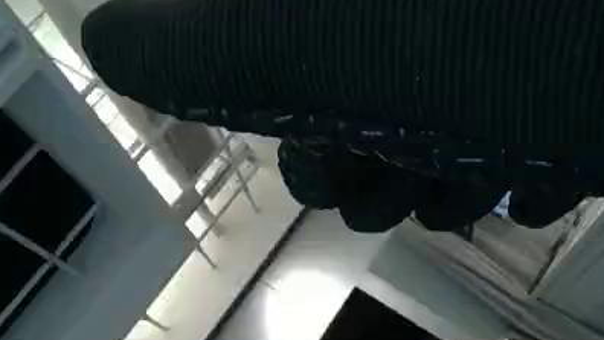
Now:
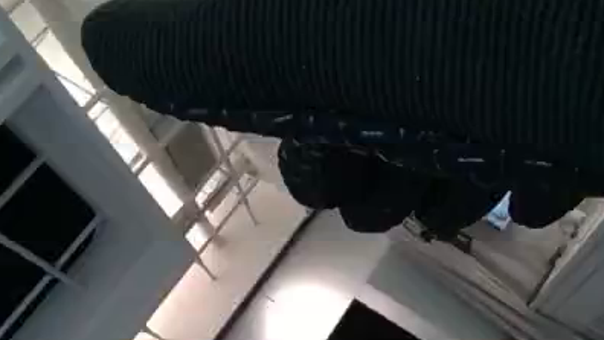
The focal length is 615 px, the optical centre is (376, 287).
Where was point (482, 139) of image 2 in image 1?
on the gripper
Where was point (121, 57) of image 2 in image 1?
on the gripper
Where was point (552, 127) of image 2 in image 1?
on the gripper
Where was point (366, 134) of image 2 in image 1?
on the gripper
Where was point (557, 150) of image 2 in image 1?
on the gripper
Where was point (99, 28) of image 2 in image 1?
on the gripper
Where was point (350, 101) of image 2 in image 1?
on the gripper
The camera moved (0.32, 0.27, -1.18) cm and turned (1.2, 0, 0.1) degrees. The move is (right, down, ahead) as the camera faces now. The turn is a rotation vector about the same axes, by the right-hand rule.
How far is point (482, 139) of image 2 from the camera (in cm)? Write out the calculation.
Match in image 1: it moves with the camera, so can't triangulate
Depth by eye ≈ 7.1 cm
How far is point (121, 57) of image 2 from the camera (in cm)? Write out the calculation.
Match in image 1: it moves with the camera, so can't triangulate
Depth by eye ≈ 8.5 cm
